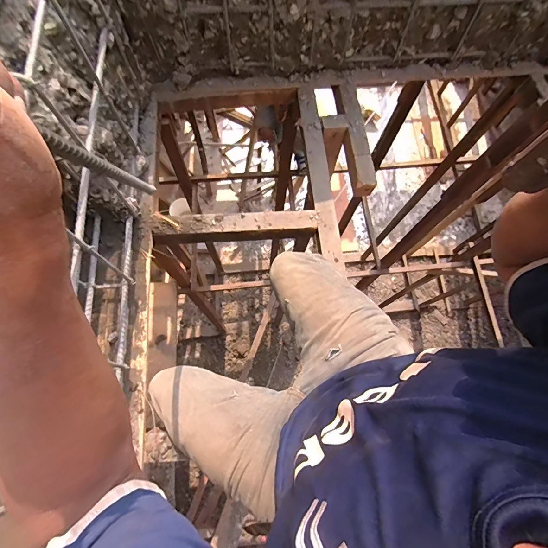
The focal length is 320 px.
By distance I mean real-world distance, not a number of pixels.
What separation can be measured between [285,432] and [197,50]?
888 millimetres

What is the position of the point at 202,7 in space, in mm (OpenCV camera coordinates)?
(-160, -597, 718)

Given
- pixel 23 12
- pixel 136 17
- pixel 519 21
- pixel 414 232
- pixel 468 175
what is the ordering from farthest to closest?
pixel 414 232 > pixel 468 175 > pixel 519 21 > pixel 136 17 > pixel 23 12

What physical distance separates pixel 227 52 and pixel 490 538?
3.191 feet

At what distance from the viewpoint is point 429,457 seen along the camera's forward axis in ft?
0.670

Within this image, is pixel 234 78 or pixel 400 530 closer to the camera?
pixel 400 530

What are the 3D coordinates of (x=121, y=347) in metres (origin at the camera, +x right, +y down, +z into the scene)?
(-0.292, 0.142, 0.615)

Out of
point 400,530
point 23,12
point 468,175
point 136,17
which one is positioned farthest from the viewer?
point 468,175

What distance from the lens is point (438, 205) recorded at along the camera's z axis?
1.392 m

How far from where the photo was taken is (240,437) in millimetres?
528

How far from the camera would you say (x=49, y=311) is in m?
0.162

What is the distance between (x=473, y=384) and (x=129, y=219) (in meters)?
0.680

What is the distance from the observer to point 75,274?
1.585 feet

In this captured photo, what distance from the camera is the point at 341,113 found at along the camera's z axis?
886mm

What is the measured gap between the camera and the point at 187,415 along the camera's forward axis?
22.69 inches

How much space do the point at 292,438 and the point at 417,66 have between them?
1.019m

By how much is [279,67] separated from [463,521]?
985 millimetres

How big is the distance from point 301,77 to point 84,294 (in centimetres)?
78.2

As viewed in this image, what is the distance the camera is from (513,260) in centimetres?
31.6

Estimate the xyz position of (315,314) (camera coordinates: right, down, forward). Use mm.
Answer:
(80, 78, 625)

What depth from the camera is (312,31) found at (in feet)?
2.546

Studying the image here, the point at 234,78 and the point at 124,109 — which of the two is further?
the point at 234,78

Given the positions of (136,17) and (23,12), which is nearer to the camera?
(23,12)
